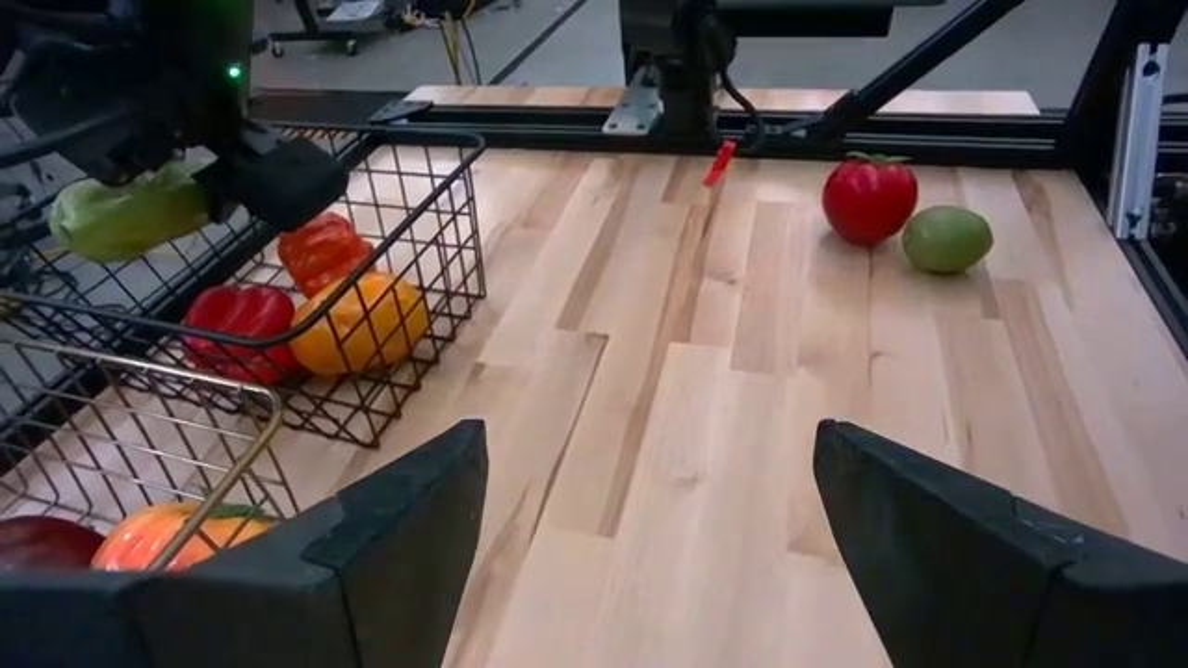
1. Width across the tomato @ x=873, y=192, please.
6.9cm
2. Which sits closer to the camera, the tomato @ x=873, y=192 or the red pepper @ x=242, y=312, in this frame?
The red pepper
